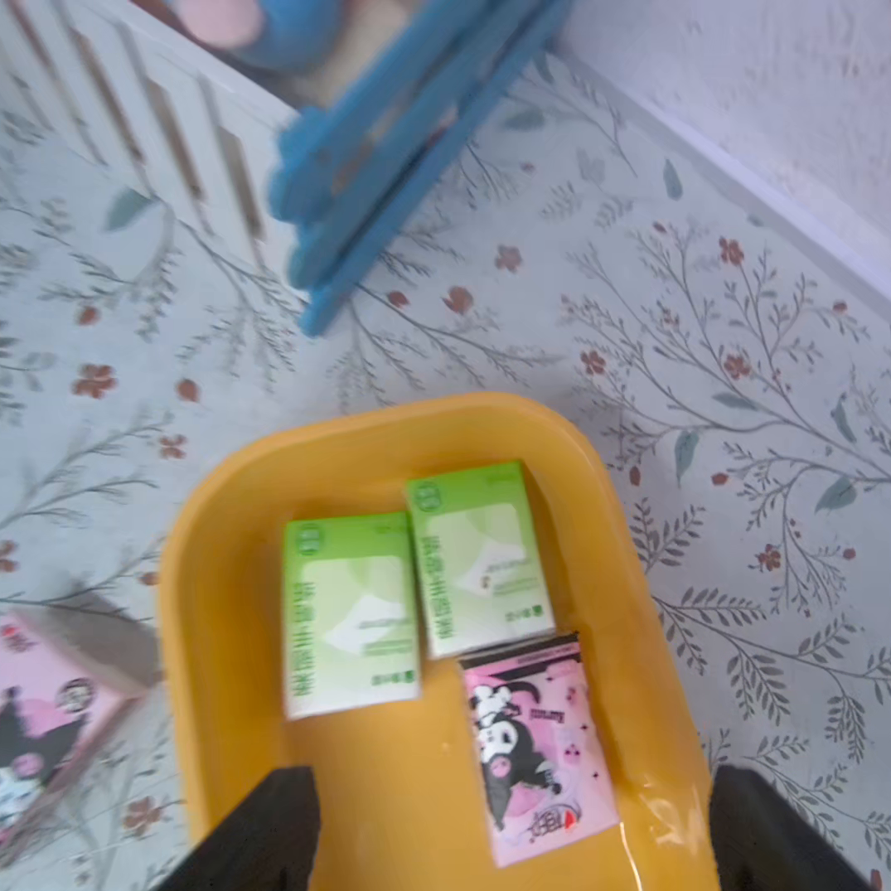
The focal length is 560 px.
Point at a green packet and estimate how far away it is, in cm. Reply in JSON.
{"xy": [349, 609], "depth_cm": 22.5}
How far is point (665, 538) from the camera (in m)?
0.296
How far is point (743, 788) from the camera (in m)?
0.091
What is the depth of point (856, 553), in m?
0.319
